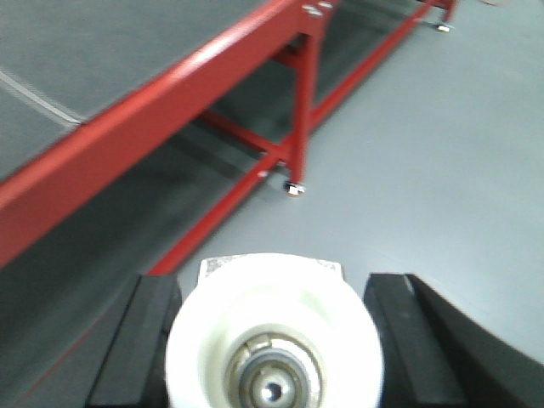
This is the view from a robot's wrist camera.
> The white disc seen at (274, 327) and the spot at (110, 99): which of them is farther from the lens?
The spot at (110, 99).
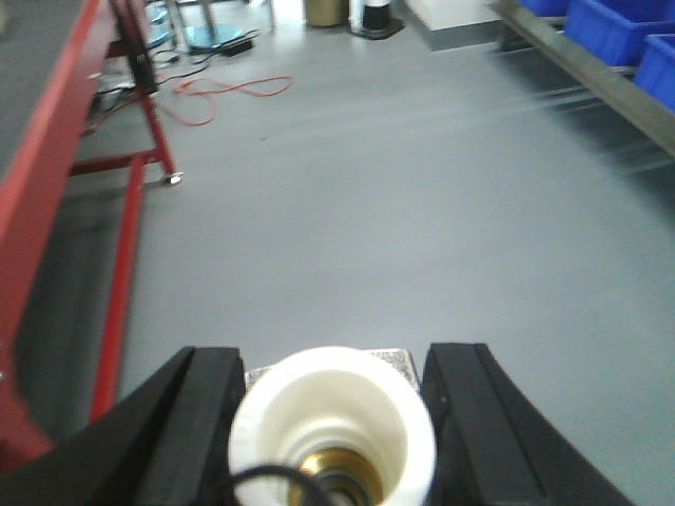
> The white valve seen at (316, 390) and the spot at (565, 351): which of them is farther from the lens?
The spot at (565, 351).
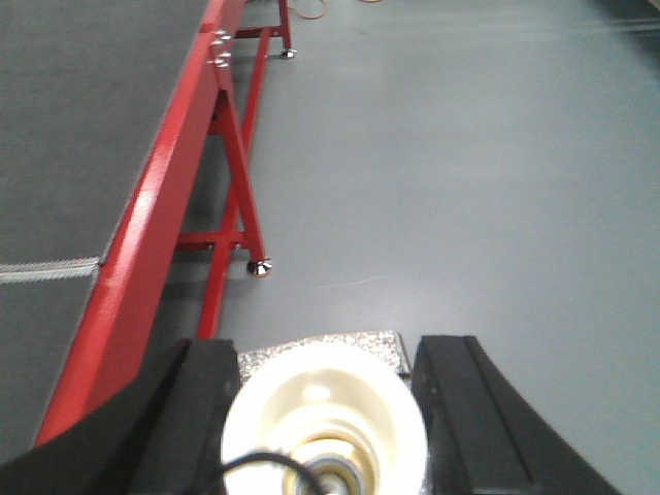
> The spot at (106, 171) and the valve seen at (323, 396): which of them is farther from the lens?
The spot at (106, 171).
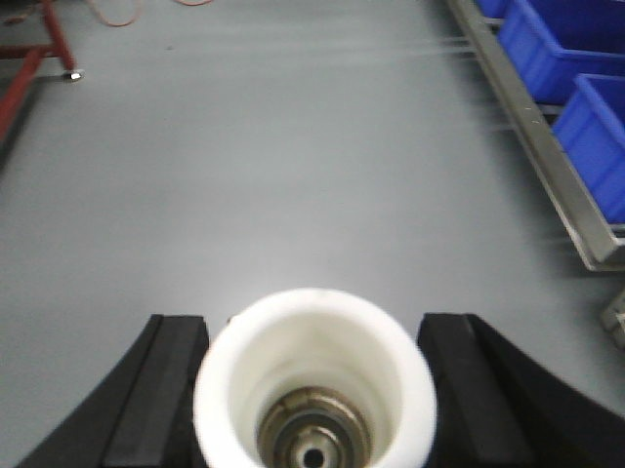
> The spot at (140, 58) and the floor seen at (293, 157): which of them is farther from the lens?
The spot at (140, 58).
